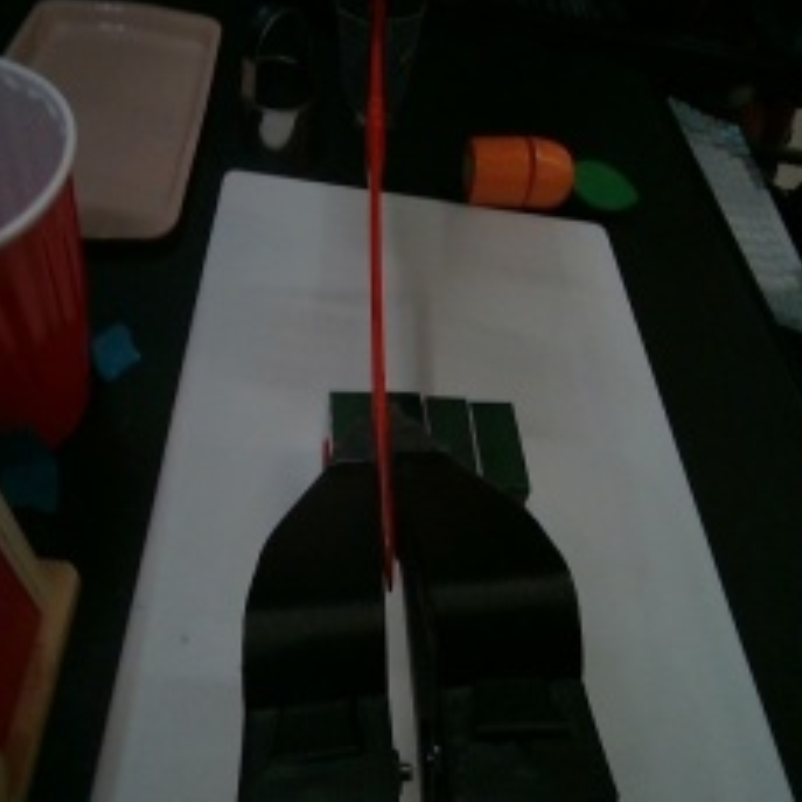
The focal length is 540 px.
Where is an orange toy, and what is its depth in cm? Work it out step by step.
Position in the image: (520, 166)
Edge pixels: (467, 173), (572, 173)
Size in the image = 572 − 467 = 105 px
Real size ≈ 7.7 cm
Depth = focal length × real size ÷ size in the image = 540 × 7.7 ÷ 105 = 39.6 cm
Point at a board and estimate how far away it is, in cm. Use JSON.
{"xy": [281, 313], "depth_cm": 30.9}
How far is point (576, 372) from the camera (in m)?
0.312
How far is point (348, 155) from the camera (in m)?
0.393
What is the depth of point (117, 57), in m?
0.425
